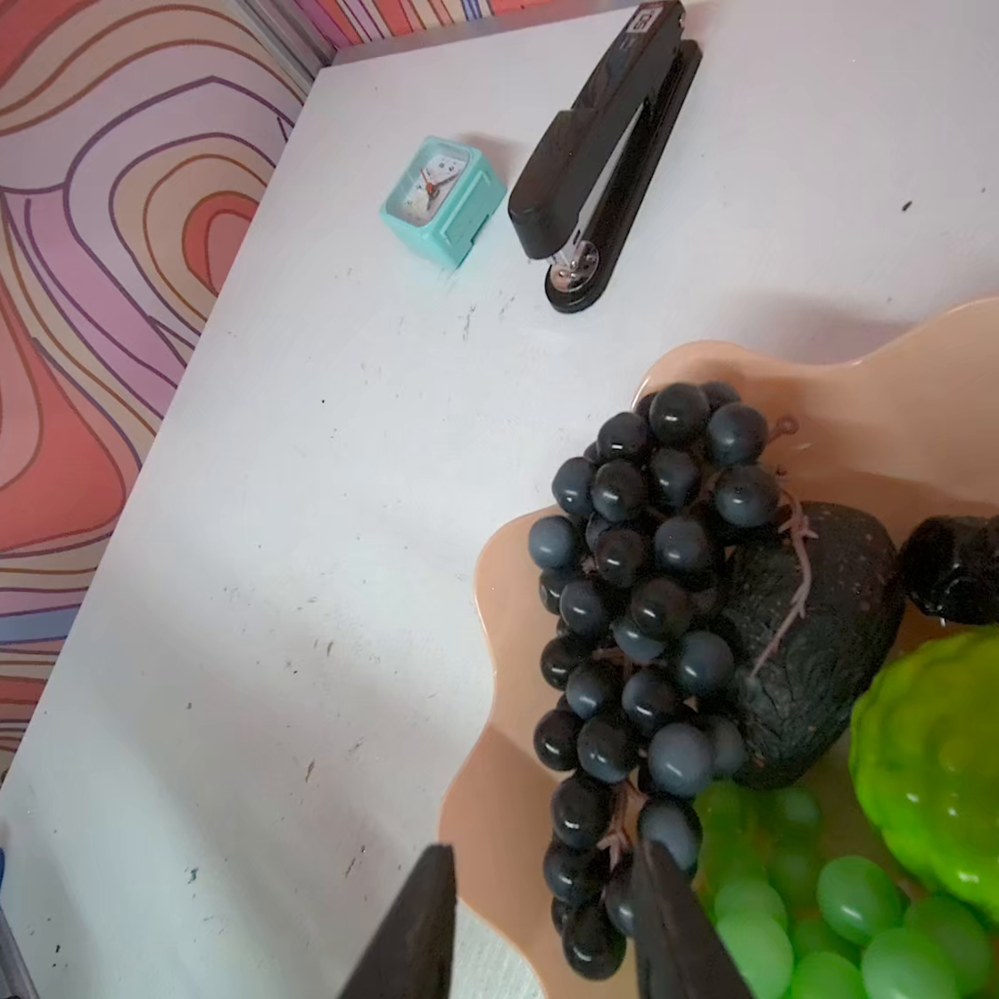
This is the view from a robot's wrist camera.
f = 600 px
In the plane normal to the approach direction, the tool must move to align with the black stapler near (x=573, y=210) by 0.7 inches right and 3.4 inches up.
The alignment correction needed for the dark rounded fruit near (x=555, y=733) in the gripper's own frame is 0.2 inches right and 2.1 inches down.
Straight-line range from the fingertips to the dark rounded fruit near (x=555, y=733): 3.8 inches.
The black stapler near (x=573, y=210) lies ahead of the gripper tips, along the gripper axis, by 10.3 inches.
